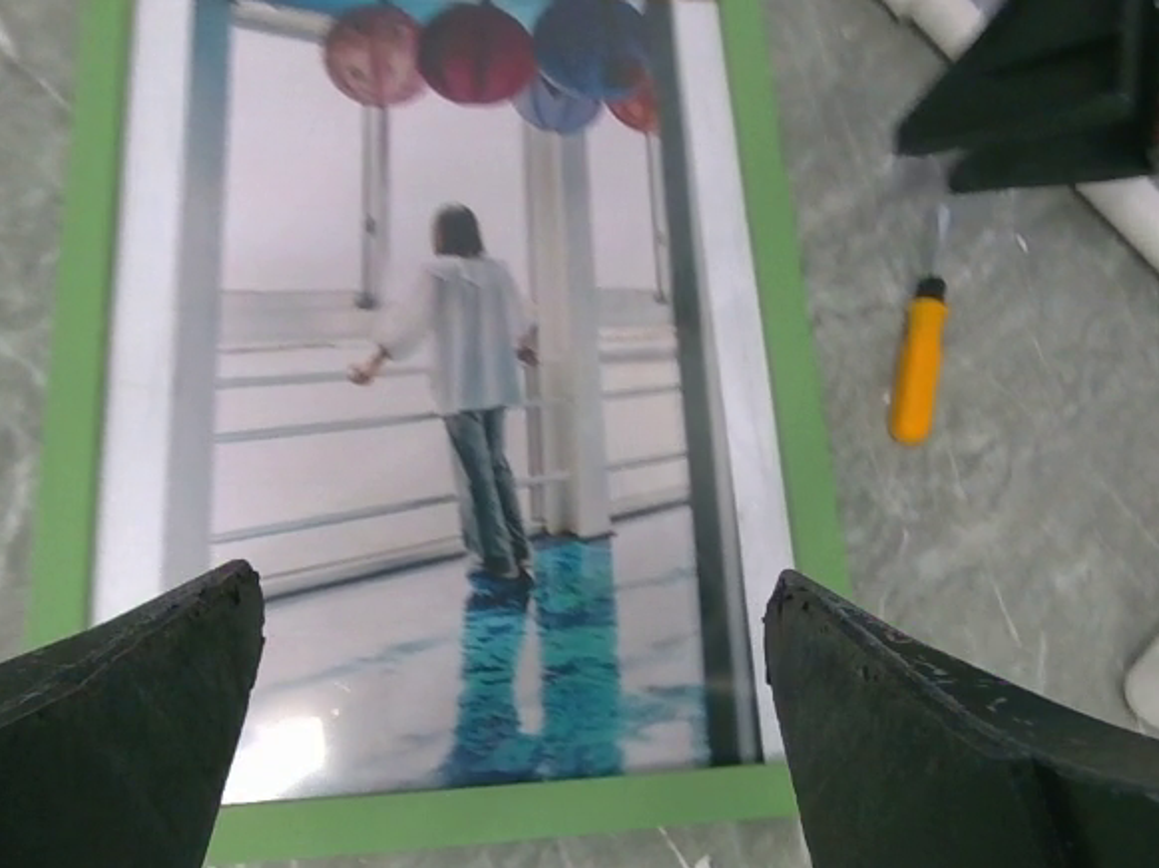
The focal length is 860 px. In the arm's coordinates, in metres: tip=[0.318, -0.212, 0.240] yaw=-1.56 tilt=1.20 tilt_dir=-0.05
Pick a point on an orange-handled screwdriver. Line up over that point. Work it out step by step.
Orange-handled screwdriver: pixel (927, 309)
Spot straight below the gripper: (456, 684)
Error right in the picture ≈ 0.224 m
Error up in the picture ≈ 0.185 m
Picture right, in the arm's axes = (cos(yaw), sin(yaw)) = (cos(-1.56), sin(-1.56)) = (0.011, -1.000)
Picture up, in the arm's axes = (-sin(yaw), cos(yaw)) = (1.000, 0.011)
Move = error right × picture right + error up × picture up = 0.224 × (0.011, -1.000) + 0.185 × (1.000, 0.011) = (0.187, -0.222) m
Goal = tip + move = (0.318, -0.212) + (0.187, -0.222) = (0.505, -0.434) m
Distance to move = √(0.187² + (-0.222)²) = 0.290 m
Lined up before the move (within 0.02 m)? 0.290 ≥ 0.02, so no
